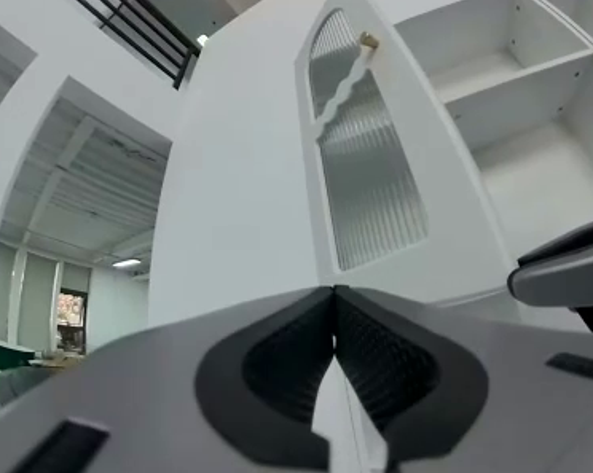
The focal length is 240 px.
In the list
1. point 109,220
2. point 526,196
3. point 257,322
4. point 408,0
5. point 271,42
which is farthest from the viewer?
point 109,220

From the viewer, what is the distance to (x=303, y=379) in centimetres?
9.7

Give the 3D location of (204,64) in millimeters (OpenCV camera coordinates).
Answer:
(-795, -1335, 1580)

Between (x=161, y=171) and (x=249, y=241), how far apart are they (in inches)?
66.42

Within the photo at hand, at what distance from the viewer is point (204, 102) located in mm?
1344

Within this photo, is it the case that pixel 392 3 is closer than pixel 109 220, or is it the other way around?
pixel 392 3

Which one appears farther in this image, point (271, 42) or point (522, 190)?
point (271, 42)

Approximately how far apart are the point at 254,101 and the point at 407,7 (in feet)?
2.847

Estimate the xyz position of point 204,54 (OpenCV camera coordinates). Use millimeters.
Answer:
(-856, -1508, 1654)

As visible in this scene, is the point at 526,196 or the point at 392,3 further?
the point at 392,3

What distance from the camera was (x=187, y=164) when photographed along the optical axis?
1.241 meters

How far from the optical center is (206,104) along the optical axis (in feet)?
4.342

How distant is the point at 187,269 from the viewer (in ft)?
3.391

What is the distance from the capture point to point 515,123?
391 millimetres

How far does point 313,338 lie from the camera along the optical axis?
101 millimetres

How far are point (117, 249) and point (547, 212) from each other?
16.834 feet

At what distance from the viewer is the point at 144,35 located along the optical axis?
1.386 meters

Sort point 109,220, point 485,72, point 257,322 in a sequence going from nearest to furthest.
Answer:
1. point 257,322
2. point 485,72
3. point 109,220

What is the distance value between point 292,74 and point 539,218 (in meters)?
1.097

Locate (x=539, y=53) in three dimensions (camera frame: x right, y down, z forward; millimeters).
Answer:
(646, -445, 318)

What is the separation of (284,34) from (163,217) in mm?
1260

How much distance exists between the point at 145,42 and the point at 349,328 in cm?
247.0

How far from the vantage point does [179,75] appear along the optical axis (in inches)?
65.58
